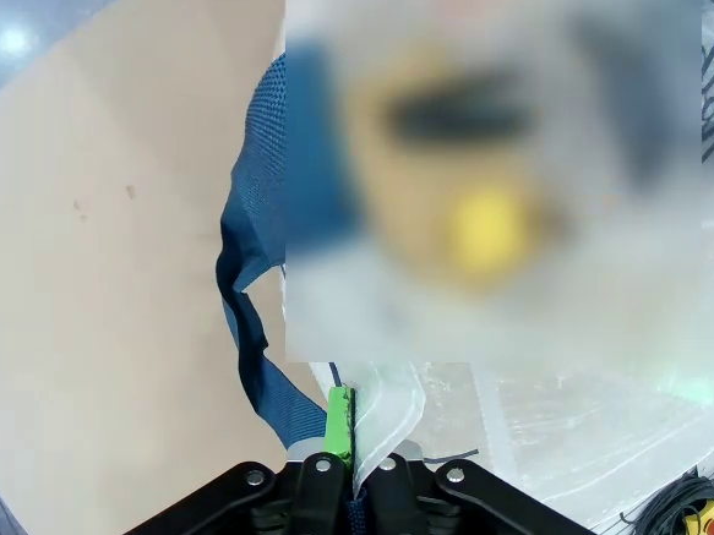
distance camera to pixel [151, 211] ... 35.7 cm.
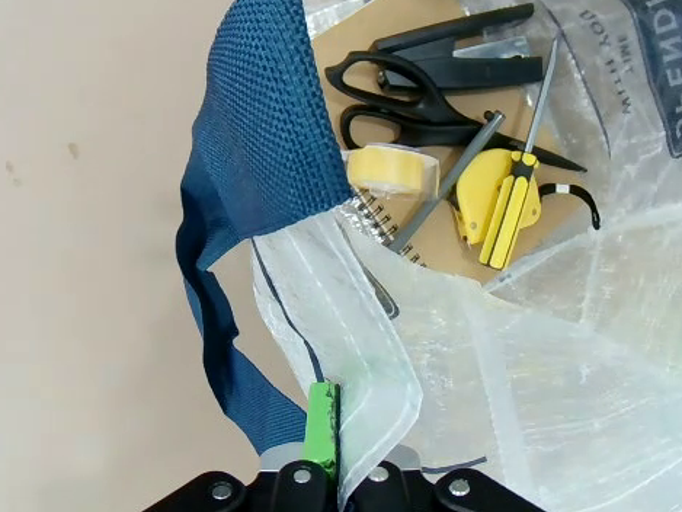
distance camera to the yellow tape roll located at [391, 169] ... 35.5 cm.
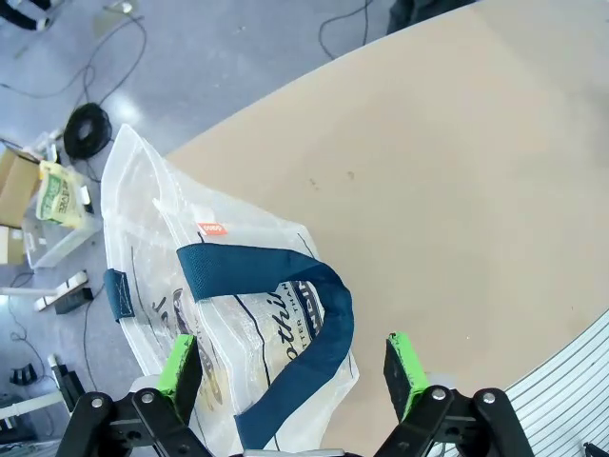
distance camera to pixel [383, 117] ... 51.3 cm.
